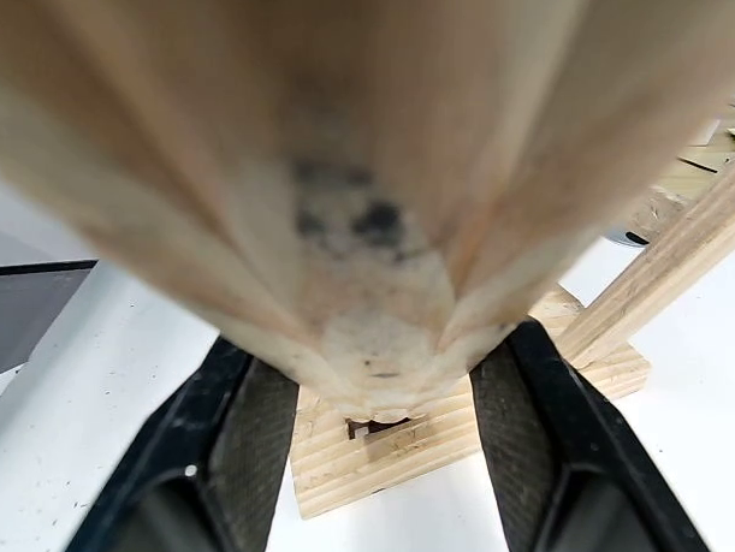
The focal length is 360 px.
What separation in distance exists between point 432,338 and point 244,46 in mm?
48

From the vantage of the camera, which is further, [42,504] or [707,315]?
[707,315]

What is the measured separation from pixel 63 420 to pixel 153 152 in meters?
0.284

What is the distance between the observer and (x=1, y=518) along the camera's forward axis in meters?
0.195

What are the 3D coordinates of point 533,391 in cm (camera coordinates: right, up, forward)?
(2.7, -1.9, 5.9)

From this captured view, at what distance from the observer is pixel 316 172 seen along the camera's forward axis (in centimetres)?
4.3

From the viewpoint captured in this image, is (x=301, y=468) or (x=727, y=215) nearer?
(x=727, y=215)

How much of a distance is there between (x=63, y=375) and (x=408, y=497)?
25.7 centimetres

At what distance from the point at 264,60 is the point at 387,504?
0.706 feet

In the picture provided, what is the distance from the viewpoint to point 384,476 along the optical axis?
0.196 metres

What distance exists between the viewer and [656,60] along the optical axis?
38mm

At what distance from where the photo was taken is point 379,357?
0.214 ft

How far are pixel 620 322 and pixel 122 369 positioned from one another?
321 millimetres

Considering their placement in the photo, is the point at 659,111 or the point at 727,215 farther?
the point at 727,215

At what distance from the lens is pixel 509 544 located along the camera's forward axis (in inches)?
2.70

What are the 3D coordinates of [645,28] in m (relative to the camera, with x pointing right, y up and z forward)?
(0.027, 0.024, 0.036)

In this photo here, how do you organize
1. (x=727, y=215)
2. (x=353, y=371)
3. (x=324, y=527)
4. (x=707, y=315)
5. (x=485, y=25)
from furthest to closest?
(x=707, y=315)
(x=324, y=527)
(x=727, y=215)
(x=353, y=371)
(x=485, y=25)

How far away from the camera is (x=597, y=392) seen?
6.1cm

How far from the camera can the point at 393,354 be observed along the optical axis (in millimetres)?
64

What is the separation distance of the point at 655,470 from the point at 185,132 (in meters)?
0.080

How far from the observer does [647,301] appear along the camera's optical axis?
160 mm

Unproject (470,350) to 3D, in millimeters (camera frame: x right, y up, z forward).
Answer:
(20, -14, 70)

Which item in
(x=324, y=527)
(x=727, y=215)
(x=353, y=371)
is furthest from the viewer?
(x=324, y=527)
